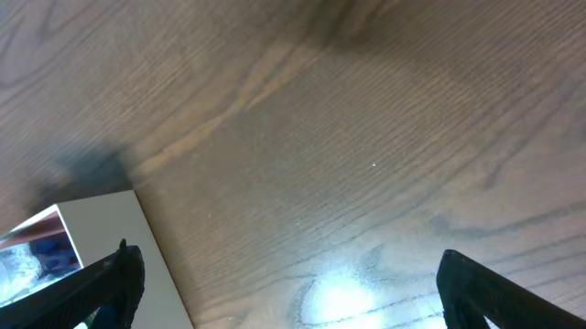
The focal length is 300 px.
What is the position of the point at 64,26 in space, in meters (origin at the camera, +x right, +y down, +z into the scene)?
(-0.283, -0.172, 0.369)

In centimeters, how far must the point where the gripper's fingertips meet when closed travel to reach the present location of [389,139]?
20.4

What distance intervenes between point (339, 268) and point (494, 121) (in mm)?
189

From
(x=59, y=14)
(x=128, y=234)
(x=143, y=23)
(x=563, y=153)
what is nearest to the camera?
(x=563, y=153)

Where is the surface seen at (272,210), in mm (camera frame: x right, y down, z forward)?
(-18, 49, 304)

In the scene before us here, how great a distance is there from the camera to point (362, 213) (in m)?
0.279

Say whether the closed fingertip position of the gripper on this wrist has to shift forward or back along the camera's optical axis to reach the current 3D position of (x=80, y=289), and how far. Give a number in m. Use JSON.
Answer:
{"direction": "back", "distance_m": 0.027}

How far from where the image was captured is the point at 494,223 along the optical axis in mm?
249

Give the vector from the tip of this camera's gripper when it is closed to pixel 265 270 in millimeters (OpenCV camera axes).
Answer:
(-26, 78, 215)

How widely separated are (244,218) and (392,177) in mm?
154

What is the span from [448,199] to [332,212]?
102mm

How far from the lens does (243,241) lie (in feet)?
1.034

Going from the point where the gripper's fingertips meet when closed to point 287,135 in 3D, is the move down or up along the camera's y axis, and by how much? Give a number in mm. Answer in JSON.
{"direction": "up", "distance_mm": 62}

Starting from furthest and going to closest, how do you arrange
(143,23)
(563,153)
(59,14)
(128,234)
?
1. (59,14)
2. (143,23)
3. (128,234)
4. (563,153)

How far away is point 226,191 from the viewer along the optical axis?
31.7 centimetres

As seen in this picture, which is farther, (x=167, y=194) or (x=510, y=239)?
(x=167, y=194)

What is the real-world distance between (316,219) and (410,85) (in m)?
0.152

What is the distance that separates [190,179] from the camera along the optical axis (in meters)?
0.329

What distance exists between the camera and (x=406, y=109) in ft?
0.865

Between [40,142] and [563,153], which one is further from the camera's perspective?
[40,142]

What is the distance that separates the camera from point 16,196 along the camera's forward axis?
0.408m

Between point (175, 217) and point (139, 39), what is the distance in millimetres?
208

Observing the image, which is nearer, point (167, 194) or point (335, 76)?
point (335, 76)

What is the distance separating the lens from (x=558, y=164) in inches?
9.23

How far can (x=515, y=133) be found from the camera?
0.792ft

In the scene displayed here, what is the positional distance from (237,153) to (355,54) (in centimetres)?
15.2

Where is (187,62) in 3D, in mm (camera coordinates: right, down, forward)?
(-112, -110, 323)
